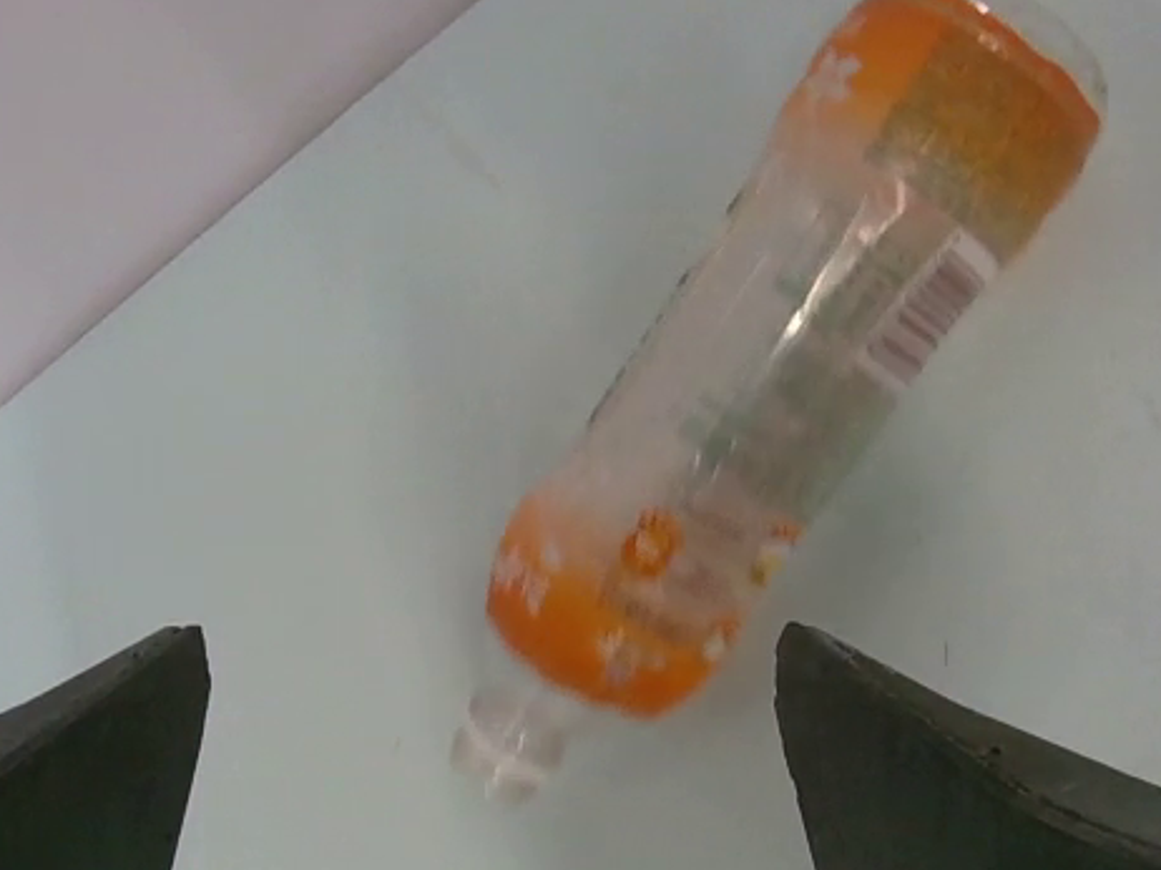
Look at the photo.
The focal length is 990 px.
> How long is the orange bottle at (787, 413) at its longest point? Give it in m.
0.224 m.
